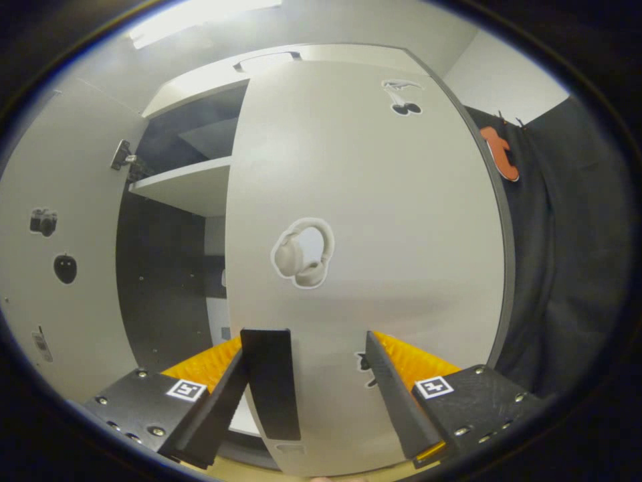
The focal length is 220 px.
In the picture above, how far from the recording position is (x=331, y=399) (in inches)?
5.39

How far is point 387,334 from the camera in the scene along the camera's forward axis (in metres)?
0.146

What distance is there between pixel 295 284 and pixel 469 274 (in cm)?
14.6

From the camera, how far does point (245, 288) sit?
0.507ft

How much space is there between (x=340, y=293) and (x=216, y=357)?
0.100 meters

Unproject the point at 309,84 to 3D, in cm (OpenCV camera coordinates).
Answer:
(-1.0, -20.9, 18.7)

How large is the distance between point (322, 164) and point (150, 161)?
358 mm

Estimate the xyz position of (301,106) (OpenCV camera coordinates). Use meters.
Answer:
(-0.018, -0.159, 0.181)

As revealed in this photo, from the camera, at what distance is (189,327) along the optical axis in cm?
37.8

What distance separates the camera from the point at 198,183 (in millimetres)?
282

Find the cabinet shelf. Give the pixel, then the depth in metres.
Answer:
[186,184], 0.280 metres

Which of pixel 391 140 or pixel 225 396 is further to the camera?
pixel 391 140

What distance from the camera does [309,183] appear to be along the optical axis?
0.545 feet

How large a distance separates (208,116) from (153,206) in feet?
0.729

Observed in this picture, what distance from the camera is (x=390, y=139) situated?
0.172m

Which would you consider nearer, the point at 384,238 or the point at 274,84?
the point at 384,238

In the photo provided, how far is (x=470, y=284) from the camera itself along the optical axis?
0.149 meters

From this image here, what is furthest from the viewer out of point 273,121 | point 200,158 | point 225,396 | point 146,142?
point 200,158
